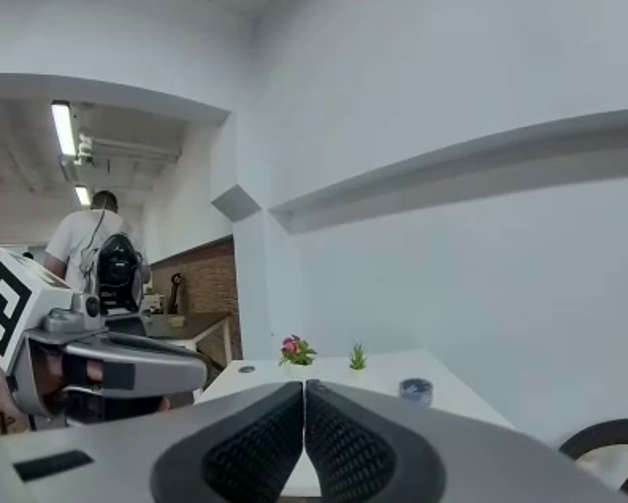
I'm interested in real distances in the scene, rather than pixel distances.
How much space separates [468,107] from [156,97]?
1552mm

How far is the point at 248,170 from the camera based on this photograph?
1.34 metres

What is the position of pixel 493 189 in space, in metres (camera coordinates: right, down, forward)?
(0.614, -0.218, 0.714)

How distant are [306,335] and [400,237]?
79.8cm

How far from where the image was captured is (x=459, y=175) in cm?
79.6

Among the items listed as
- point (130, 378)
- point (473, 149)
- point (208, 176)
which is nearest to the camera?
point (130, 378)

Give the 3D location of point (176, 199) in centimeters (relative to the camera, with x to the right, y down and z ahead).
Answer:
(-199.4, -79.0, 319.4)

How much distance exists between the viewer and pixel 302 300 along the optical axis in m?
1.41

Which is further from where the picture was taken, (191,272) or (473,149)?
(191,272)

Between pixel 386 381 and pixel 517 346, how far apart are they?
1.551 feet

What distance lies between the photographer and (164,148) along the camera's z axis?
315.3 cm

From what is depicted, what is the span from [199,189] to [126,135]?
192.6cm

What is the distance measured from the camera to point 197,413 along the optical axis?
0.06 meters

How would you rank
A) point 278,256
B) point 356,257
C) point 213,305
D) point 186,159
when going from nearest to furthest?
1. point 356,257
2. point 278,256
3. point 213,305
4. point 186,159

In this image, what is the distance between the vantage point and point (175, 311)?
3.32 m

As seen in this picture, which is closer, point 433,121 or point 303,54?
point 433,121

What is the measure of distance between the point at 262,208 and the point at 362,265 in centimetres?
67.7

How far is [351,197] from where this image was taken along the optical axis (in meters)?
1.14

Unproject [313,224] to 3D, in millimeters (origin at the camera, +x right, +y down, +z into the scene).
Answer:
(-4, -150, 1334)

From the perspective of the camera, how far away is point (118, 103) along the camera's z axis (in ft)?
3.55

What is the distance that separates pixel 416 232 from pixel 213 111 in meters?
1.40

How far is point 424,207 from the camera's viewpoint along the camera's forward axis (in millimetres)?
898
